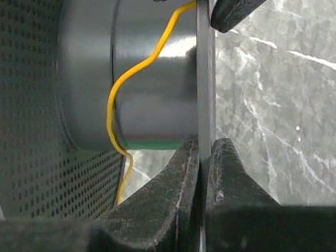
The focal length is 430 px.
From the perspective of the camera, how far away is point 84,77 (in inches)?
7.14

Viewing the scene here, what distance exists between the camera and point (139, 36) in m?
0.18

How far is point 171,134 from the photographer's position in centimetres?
18.6

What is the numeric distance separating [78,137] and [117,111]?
21 mm

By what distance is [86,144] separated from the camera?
0.20 metres

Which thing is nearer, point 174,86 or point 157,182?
point 157,182

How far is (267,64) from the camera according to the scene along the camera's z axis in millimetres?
400

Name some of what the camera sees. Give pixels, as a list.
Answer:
- yellowish cable (139, 65)

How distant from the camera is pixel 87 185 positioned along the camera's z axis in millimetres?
208

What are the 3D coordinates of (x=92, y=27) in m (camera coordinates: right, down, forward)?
(-0.031, -0.041, 0.183)

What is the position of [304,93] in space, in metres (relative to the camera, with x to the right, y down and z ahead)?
(0.134, -0.031, 0.407)

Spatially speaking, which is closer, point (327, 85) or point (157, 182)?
point (157, 182)

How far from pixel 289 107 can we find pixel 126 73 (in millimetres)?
266

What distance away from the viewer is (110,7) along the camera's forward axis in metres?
0.19

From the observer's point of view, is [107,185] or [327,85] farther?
[327,85]

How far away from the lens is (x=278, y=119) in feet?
1.33

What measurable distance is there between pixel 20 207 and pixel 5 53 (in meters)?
0.05

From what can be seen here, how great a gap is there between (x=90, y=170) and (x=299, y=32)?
27.5cm
